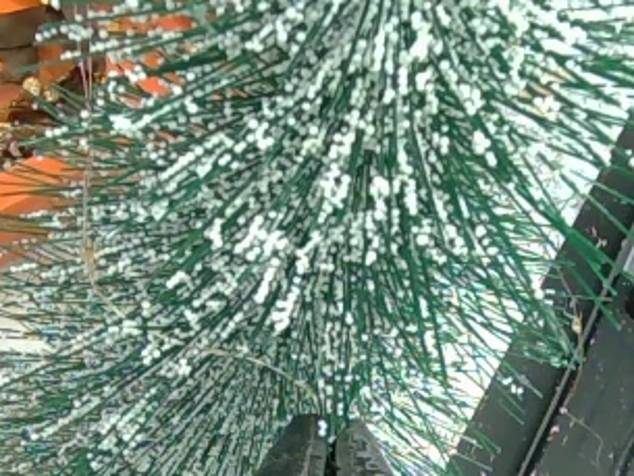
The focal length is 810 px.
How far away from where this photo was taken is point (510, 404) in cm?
44.5

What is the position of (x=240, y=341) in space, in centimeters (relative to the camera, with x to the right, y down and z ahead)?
(-1.4, 1.9, 14.7)

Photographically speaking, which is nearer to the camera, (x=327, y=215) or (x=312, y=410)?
(x=327, y=215)

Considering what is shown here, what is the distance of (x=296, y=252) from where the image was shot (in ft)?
0.440

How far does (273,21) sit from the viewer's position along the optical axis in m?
0.121

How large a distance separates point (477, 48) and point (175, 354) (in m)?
0.078

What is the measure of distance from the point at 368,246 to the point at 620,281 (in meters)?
0.437

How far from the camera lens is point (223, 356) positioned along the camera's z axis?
0.492ft

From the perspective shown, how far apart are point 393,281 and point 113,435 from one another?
7.2 cm

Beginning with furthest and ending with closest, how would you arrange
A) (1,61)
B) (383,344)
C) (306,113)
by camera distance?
(1,61) > (383,344) > (306,113)

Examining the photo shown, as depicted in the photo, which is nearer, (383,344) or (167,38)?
(167,38)

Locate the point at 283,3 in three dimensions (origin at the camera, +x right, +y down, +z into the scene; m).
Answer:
(-0.005, -0.033, 0.120)

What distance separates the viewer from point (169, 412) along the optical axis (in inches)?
6.31

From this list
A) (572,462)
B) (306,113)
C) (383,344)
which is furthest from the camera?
(572,462)

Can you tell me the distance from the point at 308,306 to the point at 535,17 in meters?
0.058

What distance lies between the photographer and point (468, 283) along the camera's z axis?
139mm

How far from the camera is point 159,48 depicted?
0.125 meters

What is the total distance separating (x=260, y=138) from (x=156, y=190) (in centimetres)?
2.3

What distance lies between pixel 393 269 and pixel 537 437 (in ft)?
1.122

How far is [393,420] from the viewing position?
6.11 inches

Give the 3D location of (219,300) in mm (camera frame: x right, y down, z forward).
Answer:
(-17, 11, 144)

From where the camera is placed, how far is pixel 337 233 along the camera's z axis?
132 millimetres

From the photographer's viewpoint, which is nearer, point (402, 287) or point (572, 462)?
point (402, 287)
